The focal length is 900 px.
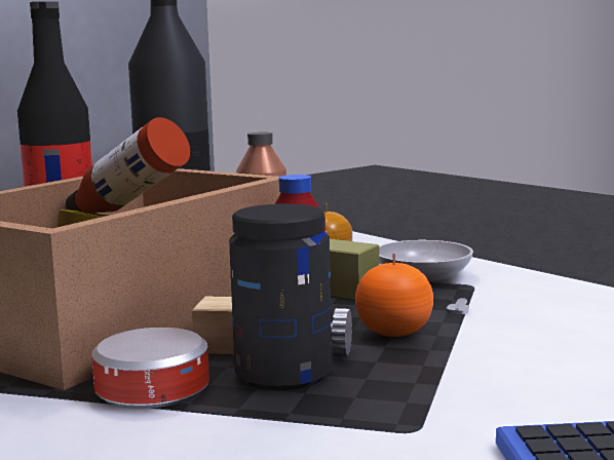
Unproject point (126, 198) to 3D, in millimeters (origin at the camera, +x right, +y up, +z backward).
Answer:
(-170, 30, -846)

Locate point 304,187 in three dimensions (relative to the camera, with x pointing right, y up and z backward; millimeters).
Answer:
(-2, 39, -823)

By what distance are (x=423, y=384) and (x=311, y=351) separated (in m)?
0.088

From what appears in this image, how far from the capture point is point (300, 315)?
64.6cm

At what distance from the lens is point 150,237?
733 mm

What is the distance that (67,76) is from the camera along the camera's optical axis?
97.4cm

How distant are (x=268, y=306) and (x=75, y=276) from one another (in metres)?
0.149

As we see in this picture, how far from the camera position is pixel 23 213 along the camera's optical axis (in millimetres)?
853

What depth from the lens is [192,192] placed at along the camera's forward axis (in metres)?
0.945

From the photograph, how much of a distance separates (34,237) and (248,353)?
0.179m

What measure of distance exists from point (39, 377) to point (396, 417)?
0.276 metres

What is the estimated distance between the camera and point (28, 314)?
0.678 m

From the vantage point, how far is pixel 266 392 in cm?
65.7

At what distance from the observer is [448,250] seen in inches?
39.27

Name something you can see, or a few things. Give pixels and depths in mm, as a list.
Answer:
- bowl (428, 254): 1006 mm
- jar (280, 296): 640 mm
- bottle (131, 167): 813 mm
- key (458, 307): 842 mm
